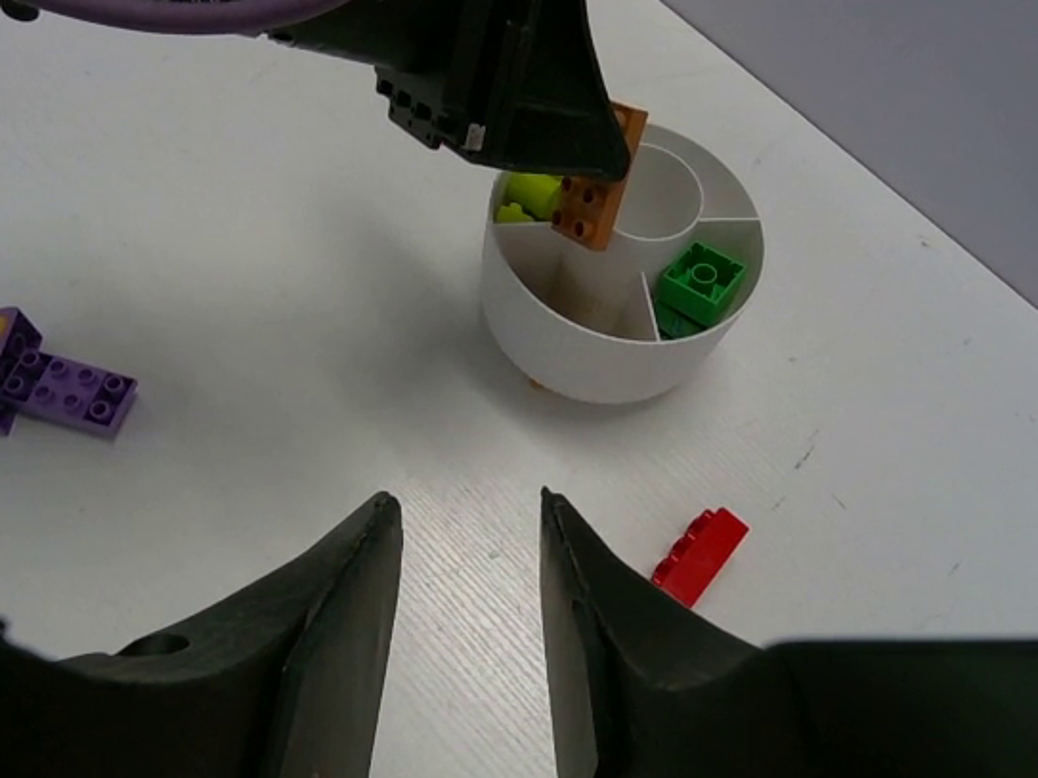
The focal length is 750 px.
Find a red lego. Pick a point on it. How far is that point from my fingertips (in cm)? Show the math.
Where the fingertips would meet: pixel (469, 511), depth ≈ 14.9 cm
Red lego: pixel (712, 540), depth ≈ 39.2 cm
Forward = object depth − fingertip depth = 39.2 − 14.9 = 24.3 cm
Right of the fingertips ≈ 11.7 cm
Down from the fingertips ≈ 4.2 cm
Total distance = √(forward² + right² + down²) = √(24.3² + 11.7² + 4.2²) = 27.3 cm
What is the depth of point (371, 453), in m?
0.423
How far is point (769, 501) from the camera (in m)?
0.440
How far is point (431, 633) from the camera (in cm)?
38.6
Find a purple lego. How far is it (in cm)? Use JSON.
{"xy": [0, 379], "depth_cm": 39.5}
